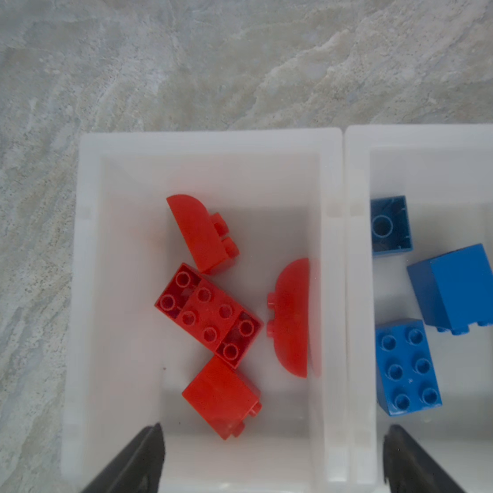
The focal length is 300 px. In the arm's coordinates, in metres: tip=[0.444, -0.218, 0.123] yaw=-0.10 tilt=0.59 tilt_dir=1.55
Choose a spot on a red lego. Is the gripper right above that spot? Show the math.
Red lego: pixel (222, 394)
Where the gripper would land: (278, 374)
Gap right in the image: about -0.034 m
Gap up in the image: about -0.008 m
Image right, in the arm's axes = (cos(yaw), sin(yaw)) = (cos(-0.10), sin(-0.10)) = (0.995, -0.100)
Image up, in the arm's axes = (-sin(yaw), cos(yaw)) = (0.100, 0.995)
Move = gap right * image right + gap up * image up = -0.034 * (0.995, -0.100) + (-0.008) * (0.100, 0.995) = (-0.035, -0.005) m
Goal = tip + move = (0.444, -0.218) + (-0.035, -0.005) = (0.409, -0.223) m
Distance to move = sqrt((-0.035)^2 + (-0.005)^2) = 0.035 m
Lined up (within 0.02 m)? 0.035 >= 0.02, so no
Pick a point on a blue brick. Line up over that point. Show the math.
Blue brick: pixel (407, 383)
Where the gripper would land: (278, 374)
Gap right in the image: about 0.078 m
Gap up in the image: about -0.001 m
Image right, in the arm's axes = (cos(yaw), sin(yaw)) = (cos(-0.10), sin(-0.10)) = (0.995, -0.100)
Image up, in the arm's axes = (-sin(yaw), cos(yaw)) = (0.100, 0.995)
Move = gap right * image right + gap up * image up = 0.078 * (0.995, -0.100) + (-0.001) * (0.100, 0.995) = (0.078, -0.009) m
Goal = tip + move = (0.444, -0.218) + (0.078, -0.009) = (0.522, -0.227) m
Distance to move = sqrt(0.078^2 + (-0.009)^2) = 0.079 m
Already lined up (within 0.02 m)? 0.079 >= 0.02, so no
